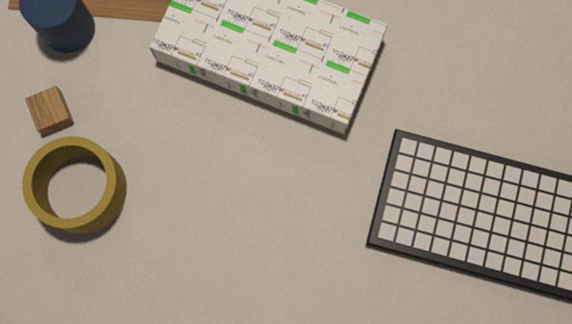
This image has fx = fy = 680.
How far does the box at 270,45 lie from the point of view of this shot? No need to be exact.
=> Depth: 29 inches.
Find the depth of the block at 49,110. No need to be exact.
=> Its depth is about 29 inches.
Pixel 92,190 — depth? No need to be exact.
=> Close to 29 inches.
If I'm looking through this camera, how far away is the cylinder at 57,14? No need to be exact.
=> The depth is 28 inches.
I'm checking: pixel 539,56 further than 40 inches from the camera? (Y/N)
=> N
